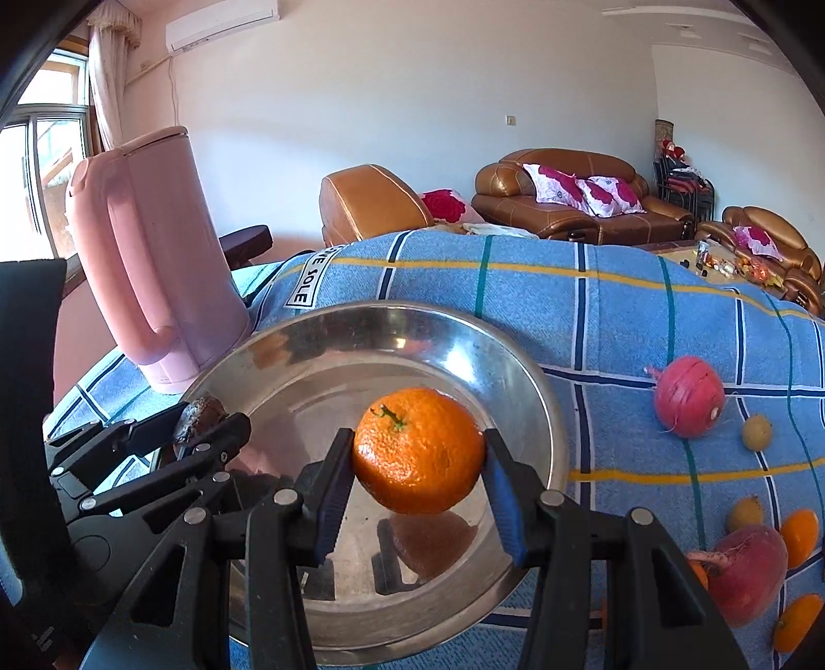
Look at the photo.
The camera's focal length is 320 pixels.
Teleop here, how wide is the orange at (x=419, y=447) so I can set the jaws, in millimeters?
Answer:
Around 44 mm
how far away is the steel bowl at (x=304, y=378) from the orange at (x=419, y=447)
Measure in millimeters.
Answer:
Around 161 mm
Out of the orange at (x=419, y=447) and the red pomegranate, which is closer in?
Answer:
The orange
